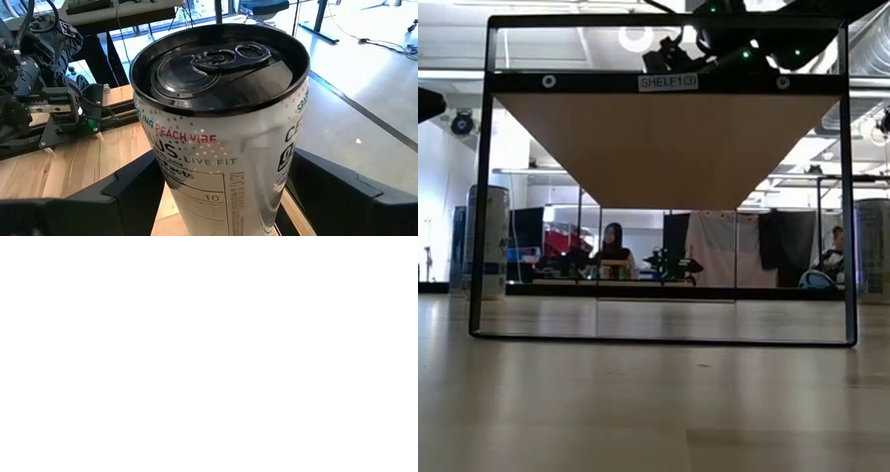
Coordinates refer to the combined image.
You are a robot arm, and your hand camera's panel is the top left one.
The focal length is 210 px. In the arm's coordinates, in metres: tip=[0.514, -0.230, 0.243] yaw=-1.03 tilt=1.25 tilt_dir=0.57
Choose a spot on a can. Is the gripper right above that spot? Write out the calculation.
Can: at (222, 124)
Spot straight below the gripper: (233, 154)
Error right in the picture ≈ -0.005 m
Error up in the picture ≈ -0.031 m (measured parallel to the ground, though from here the point appears above the landing spot)
Picture right, in the arm's axes = (cos(yaw), sin(yaw)) = (cos(-1.03), sin(-1.03)) = (0.515, -0.857)
Picture up, in the arm's axes = (-sin(yaw), cos(yaw)) = (0.857, 0.515)
Move = error right · picture right + error up · picture up = -0.005 · (0.515, -0.857) + (-0.031) · (0.857, 0.515) = (-0.029, -0.012) m
Goal = tip + move = (0.514, -0.230) + (-0.029, -0.012) = (0.485, -0.242) m
Length of the move = √((-0.029)² + (-0.012)²) = 0.031 m
Lined up (within 0.02 m)? 0.031 ≥ 0.02, so no
